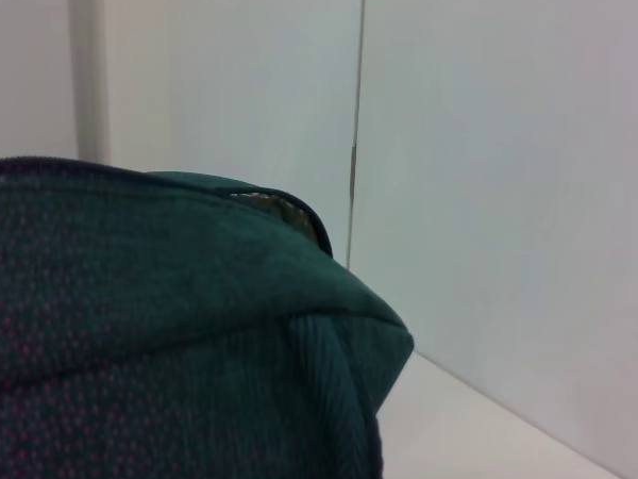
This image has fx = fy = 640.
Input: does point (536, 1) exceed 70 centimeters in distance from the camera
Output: nope
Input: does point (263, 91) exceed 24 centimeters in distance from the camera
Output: yep
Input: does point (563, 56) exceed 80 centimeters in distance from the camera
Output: nope
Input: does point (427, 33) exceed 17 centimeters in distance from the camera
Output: yep
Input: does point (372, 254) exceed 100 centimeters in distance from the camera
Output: nope
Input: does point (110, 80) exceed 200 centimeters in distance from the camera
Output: nope
